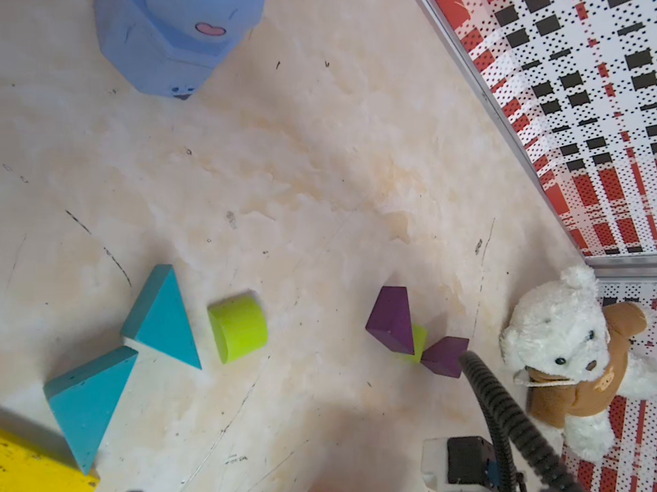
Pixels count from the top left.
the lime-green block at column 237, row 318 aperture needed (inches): 1.3
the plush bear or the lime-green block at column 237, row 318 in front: lime-green block
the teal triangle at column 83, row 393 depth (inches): 7.2
